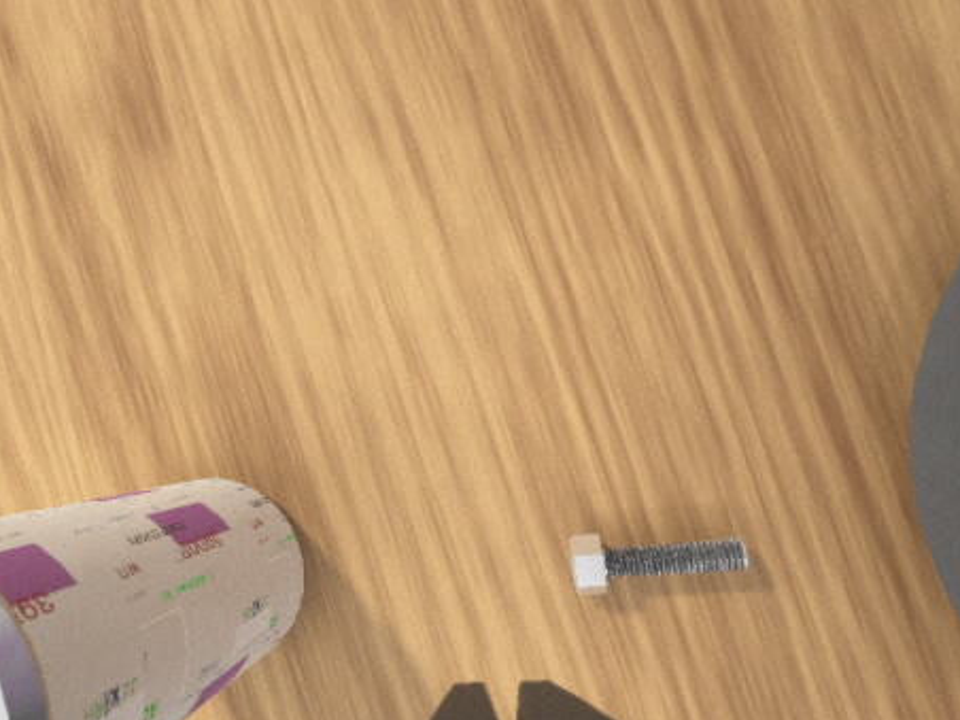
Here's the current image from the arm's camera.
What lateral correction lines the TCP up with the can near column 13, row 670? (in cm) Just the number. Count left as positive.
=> 8.2
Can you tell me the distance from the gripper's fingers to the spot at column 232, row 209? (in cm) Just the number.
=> 18.8
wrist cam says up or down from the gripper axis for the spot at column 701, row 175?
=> up
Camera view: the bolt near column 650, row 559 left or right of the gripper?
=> right
